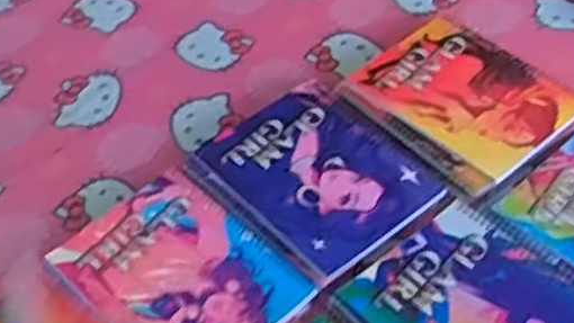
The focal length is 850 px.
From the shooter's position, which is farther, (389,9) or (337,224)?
(389,9)

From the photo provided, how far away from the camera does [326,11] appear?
3.304 ft

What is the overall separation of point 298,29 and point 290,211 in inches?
11.60

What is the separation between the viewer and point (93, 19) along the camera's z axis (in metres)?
1.028

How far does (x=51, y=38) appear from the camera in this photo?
3.302 ft

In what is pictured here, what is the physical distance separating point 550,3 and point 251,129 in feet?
1.330

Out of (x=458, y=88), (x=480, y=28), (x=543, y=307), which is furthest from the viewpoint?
(x=480, y=28)

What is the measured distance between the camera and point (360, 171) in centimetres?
79.6

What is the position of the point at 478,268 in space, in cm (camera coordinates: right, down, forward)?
(16.3, 9.1, 71.7)

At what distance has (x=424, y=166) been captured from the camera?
812mm

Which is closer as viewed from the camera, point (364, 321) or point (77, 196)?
point (364, 321)

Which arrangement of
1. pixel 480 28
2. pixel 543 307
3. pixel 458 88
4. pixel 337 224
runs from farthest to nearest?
pixel 480 28
pixel 458 88
pixel 337 224
pixel 543 307

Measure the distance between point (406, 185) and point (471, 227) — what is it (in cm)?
7.5

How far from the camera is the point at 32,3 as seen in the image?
1.063 meters

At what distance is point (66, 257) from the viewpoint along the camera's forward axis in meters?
0.753

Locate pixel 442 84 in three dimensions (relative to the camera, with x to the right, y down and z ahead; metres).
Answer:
(0.161, -0.079, 0.877)

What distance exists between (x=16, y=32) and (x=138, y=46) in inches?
6.17

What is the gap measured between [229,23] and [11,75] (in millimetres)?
256

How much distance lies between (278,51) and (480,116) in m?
0.250

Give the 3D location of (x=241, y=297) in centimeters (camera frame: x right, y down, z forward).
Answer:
(-3.9, 11.5, 71.3)

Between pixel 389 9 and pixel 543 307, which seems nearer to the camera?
pixel 543 307

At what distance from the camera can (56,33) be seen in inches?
39.89

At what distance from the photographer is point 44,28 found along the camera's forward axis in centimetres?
102.0
